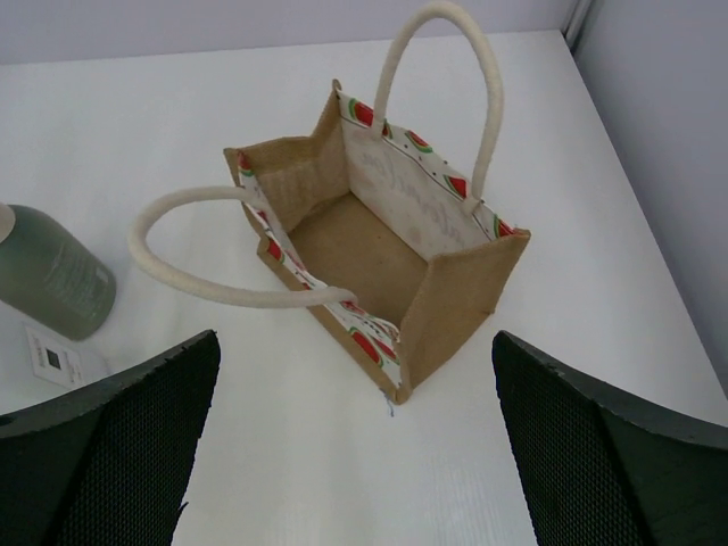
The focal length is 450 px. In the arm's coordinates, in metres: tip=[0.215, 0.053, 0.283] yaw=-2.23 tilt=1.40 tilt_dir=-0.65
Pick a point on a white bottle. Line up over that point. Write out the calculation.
White bottle: pixel (47, 355)
Spot straight below the gripper: (366, 457)
Gap right in the picture ~ -0.239 m
Gap up in the picture ~ 0.058 m
Picture right, in the arm's axes = (cos(yaw), sin(yaw)) = (cos(-2.23), sin(-2.23)) = (-0.612, -0.790)
Picture up, in the arm's axes = (-sin(yaw), cos(yaw)) = (0.790, -0.612)
Move = gap right * picture right + gap up * picture up = -0.239 * (-0.612, -0.790) + 0.058 * (0.790, -0.612) = (0.192, 0.153) m
Goal = tip + move = (0.215, 0.053) + (0.192, 0.153) = (0.407, 0.206) m
Length of the move = sqrt(0.192**2 + 0.153**2) = 0.246 m
Already lined up (within 0.02 m)? 0.246 >= 0.02, so no
